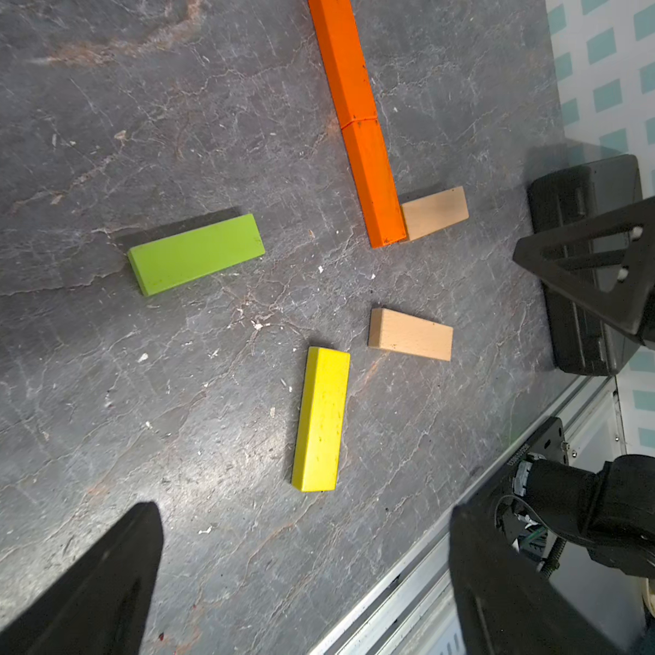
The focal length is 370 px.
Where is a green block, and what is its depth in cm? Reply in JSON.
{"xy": [175, 260], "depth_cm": 19.9}
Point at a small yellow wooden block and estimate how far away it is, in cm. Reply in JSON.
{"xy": [317, 453], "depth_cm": 24.5}
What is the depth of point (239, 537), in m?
0.23
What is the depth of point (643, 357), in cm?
54.5
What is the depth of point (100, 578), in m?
0.07
